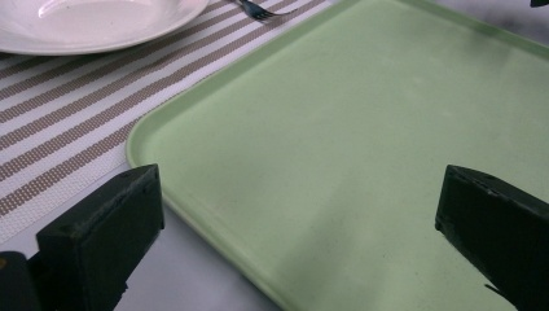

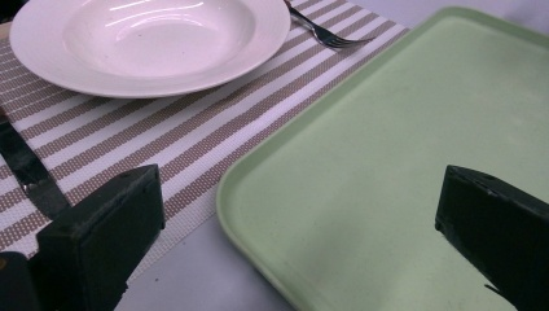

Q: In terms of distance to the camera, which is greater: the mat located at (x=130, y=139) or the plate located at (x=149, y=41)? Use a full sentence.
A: Comparing how far the mat located at (x=130, y=139) and the plate located at (x=149, y=41) are from the camera, the farther is the plate.
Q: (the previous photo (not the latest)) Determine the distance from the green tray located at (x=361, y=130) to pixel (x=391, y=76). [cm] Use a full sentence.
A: The distance of the green tray located at (x=361, y=130) from pixel (x=391, y=76) is about 8.4 cm.
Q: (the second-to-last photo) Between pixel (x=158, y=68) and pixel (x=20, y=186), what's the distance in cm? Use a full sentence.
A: Measured point to point, pixel (x=158, y=68) and pixel (x=20, y=186) are 12.6 cm apart.
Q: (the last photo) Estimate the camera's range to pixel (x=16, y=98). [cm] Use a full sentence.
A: Relative to the camera, pixel (x=16, y=98) sits at a depth of 20.8 cm.
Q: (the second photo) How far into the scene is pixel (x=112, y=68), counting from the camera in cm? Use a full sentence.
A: Seen from the camera, pixel (x=112, y=68) lies at a depth of 22.4 cm.
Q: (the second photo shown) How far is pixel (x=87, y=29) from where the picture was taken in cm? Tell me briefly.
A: Pixel (x=87, y=29) is at a depth of 24.0 cm.
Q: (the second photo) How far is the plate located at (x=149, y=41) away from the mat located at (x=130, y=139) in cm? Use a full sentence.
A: The vector from the plate located at (x=149, y=41) to the mat located at (x=130, y=139) has a length of 10.9 cm.
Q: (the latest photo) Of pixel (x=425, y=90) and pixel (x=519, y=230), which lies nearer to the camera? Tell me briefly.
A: Depth-wise, of pixel (x=425, y=90) and pixel (x=519, y=230), the nearer is pixel (x=519, y=230).
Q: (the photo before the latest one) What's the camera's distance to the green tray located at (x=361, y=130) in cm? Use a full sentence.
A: The camera is separated from the green tray located at (x=361, y=130) by 21.1 cm.
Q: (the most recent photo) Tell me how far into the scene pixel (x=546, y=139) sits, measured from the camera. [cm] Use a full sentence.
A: From where the picture was taken, pixel (x=546, y=139) is about 21.7 cm away.
